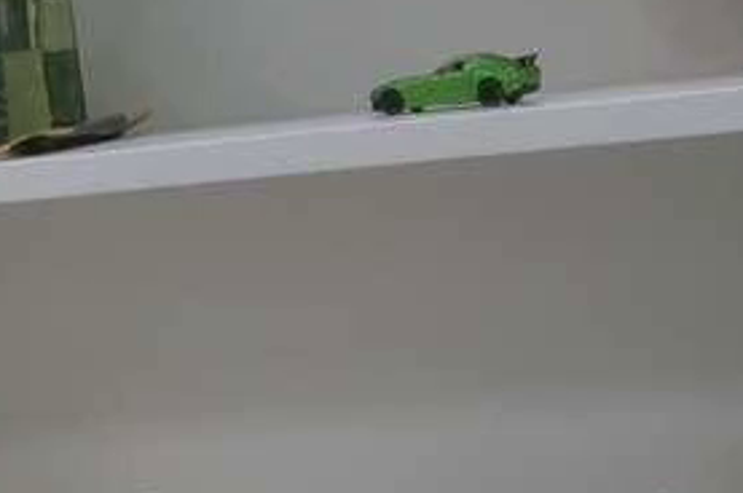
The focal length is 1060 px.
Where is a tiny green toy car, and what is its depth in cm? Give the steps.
Position in the image: (457, 87)
Endpoints: (370, 91), (541, 75)
Span in the image = sqrt((541 - 370)^2 + (91 - 75)^2) = 172 px
Real span: about 8.1 cm
Distance from the camera = focal length * real span / span in the image = 1060 * 8.1 / 172 = 49.9 cm
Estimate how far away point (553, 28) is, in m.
0.66
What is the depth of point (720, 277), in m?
0.68
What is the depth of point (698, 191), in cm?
67.4
